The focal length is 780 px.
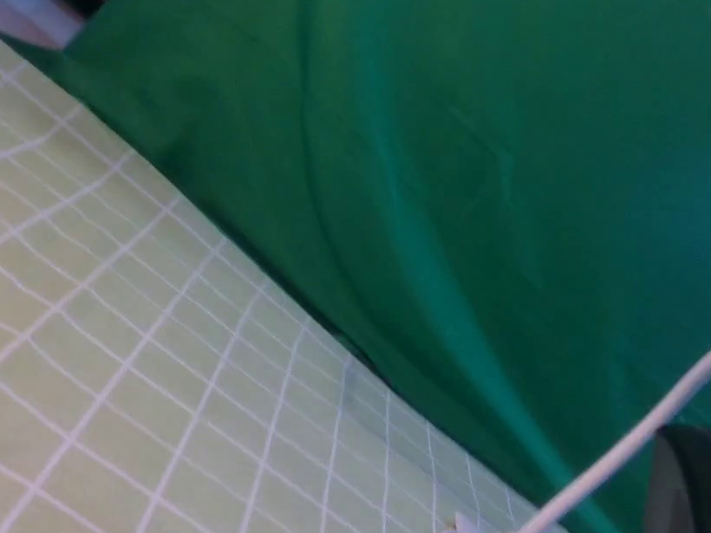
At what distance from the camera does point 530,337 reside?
64.1 centimetres

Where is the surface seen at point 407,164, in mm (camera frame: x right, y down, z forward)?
(41, -81, 622)

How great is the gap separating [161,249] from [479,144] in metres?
0.249

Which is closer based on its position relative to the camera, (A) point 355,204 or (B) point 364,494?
(B) point 364,494

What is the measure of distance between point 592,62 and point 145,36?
34.0 cm

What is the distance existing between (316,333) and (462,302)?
0.124m

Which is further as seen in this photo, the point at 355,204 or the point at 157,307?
the point at 355,204

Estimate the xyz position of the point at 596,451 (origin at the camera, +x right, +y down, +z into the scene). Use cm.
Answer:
(20.6, 16.0, 65.7)

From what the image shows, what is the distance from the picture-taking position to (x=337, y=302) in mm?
664

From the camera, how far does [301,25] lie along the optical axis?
601 millimetres

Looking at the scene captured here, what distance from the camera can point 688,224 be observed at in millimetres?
570

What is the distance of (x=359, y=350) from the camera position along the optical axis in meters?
0.673

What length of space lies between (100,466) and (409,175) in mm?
344

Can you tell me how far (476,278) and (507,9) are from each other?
0.689 feet

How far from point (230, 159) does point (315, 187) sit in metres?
0.073

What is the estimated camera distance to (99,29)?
62.9 centimetres

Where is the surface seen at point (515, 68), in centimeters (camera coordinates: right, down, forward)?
(11.8, -14.6, 57.2)

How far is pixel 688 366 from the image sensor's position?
24.06 inches

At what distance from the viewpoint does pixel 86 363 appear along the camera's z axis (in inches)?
16.48

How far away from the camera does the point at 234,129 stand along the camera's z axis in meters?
0.637
